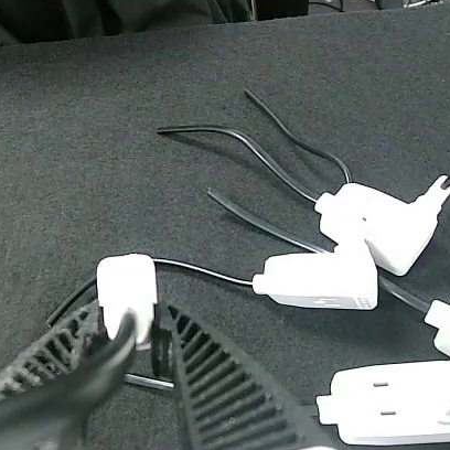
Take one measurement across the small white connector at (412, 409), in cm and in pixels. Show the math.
Real span ~ 3.2 cm
Endpoints: (407, 363), (416, 444)
Apparent span = sqrt((416 - 407)**2 + (444 - 363)**2) = 81 px
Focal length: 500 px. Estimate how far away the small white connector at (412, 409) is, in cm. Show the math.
Distance = focal length * real span / apparent span = 500 * 3.2 / 81 = 19.8 cm
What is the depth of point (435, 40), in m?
0.320
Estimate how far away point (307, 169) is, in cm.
29.4
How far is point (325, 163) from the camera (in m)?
0.293
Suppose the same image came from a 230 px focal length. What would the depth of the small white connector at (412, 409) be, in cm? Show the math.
Distance = focal length * real span / apparent span = 230 * 3.2 / 81 = 9.1 cm
